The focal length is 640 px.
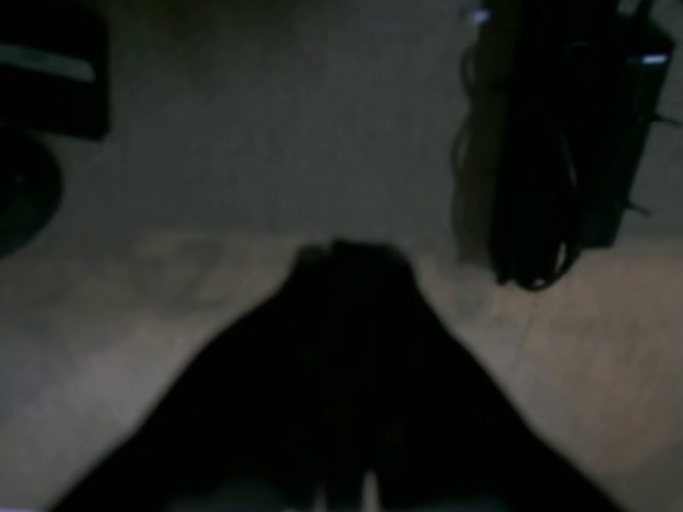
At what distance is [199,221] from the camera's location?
2.380 ft

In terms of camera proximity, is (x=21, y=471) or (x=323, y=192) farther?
(x=21, y=471)

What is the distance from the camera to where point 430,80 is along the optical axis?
0.62m

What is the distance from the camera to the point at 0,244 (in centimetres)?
66.5

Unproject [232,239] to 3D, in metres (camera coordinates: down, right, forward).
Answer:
(-0.017, -0.124, 0.736)

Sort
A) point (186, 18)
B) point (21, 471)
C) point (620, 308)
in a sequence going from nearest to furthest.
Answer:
1. point (186, 18)
2. point (620, 308)
3. point (21, 471)

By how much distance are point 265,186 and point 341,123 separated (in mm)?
108

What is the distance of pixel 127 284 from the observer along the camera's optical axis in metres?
0.79

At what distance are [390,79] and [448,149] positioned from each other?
91 millimetres

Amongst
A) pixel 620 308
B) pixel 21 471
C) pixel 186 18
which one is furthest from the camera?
pixel 21 471

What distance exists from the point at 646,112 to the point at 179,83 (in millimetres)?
426

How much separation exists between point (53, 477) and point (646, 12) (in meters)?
1.05

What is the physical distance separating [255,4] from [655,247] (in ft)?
1.64

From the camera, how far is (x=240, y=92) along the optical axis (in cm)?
63.7

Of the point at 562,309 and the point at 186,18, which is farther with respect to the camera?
the point at 562,309

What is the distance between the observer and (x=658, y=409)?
885 millimetres

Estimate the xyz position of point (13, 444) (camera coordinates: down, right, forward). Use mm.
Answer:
(299, -522, 989)

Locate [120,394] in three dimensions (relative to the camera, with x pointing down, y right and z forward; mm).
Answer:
(200, -319, 906)

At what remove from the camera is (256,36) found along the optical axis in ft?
1.98

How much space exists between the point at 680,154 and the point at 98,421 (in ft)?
2.75

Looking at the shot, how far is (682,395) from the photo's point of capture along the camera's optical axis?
34.21 inches

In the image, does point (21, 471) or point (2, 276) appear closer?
point (2, 276)

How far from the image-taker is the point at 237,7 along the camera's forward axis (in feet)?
1.94
